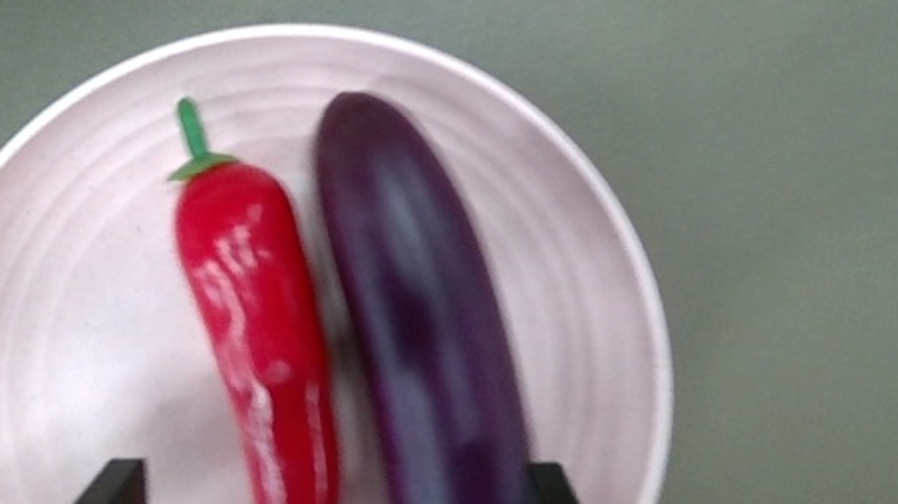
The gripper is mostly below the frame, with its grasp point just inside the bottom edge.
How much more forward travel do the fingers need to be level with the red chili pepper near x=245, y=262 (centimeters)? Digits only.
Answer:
2.4
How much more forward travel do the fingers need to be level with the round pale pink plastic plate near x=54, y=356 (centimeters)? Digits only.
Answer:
4.4
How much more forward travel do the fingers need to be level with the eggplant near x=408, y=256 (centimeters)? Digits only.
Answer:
1.5
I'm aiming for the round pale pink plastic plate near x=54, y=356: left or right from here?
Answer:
left
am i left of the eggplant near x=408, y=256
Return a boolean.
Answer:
true
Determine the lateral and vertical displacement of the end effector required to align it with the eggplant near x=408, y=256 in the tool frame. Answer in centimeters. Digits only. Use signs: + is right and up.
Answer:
[1.5, 4.8]
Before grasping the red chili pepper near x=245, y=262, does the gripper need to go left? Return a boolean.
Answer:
true
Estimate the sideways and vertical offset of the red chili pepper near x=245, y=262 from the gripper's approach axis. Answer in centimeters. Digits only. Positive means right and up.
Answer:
[-2.3, 4.5]
